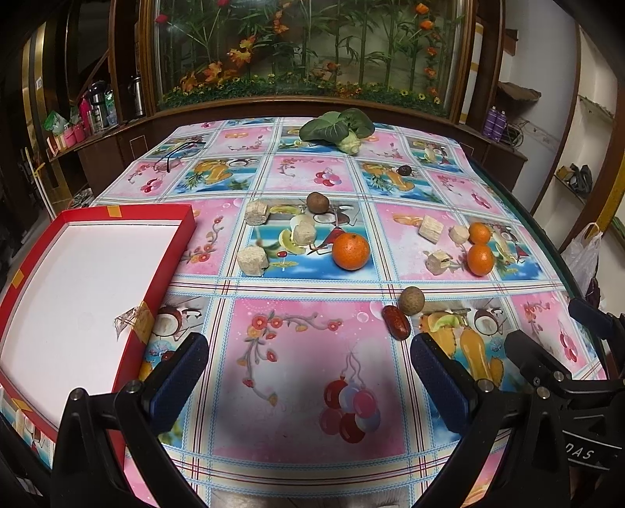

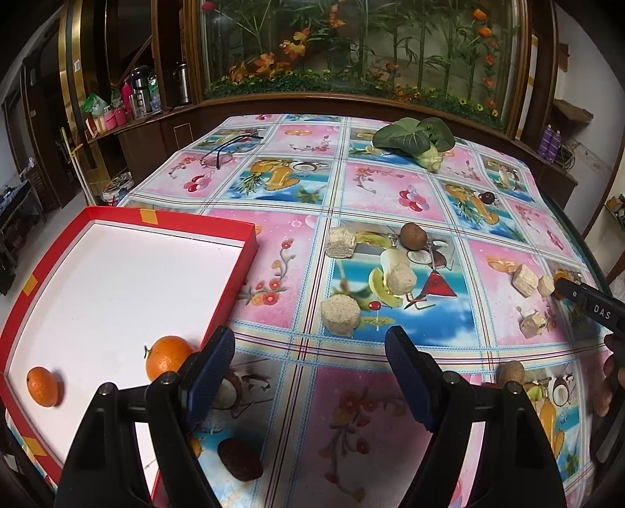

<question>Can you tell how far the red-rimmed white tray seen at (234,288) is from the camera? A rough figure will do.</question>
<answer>16 centimeters.</answer>
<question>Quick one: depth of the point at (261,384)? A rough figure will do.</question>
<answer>13 centimeters.</answer>
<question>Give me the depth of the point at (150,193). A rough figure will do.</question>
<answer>28 centimeters.</answer>
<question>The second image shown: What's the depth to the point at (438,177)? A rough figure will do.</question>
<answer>33 centimeters.</answer>
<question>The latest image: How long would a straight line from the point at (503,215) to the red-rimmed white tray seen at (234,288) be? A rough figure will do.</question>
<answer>37 centimeters.</answer>
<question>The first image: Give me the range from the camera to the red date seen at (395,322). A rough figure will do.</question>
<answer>17 centimeters.</answer>
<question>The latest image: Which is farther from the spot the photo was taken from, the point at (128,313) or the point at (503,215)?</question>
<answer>The point at (503,215).</answer>
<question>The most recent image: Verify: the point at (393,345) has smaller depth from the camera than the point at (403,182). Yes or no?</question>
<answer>Yes.</answer>
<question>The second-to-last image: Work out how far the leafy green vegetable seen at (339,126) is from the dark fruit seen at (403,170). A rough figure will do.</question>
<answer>14 centimeters.</answer>
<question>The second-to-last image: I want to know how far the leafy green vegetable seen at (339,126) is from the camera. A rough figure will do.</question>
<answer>39 centimeters.</answer>
